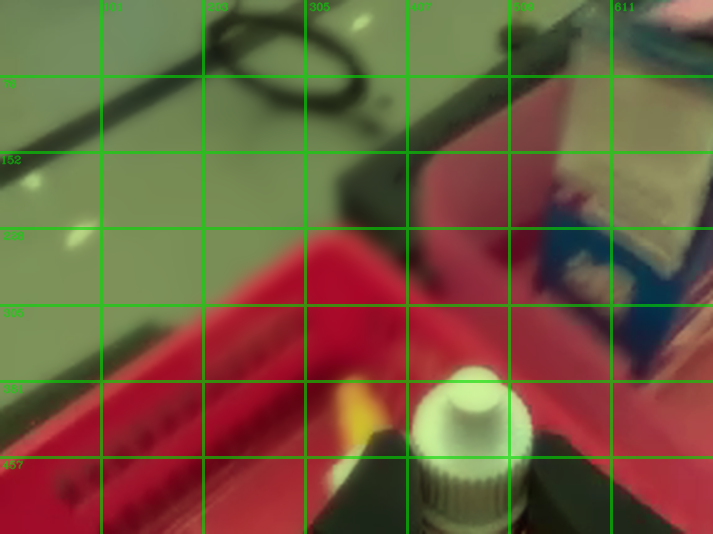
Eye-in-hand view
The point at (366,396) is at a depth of 21.8 cm.
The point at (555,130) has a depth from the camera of 23.4 cm.
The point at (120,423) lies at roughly 19.1 cm from the camera.
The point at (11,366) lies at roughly 124.7 cm from the camera.
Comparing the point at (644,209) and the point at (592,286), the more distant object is the point at (592,286).
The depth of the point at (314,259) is 20.4 cm.
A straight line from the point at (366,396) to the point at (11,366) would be 116.3 cm long.
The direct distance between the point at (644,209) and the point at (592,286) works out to 3.5 cm.
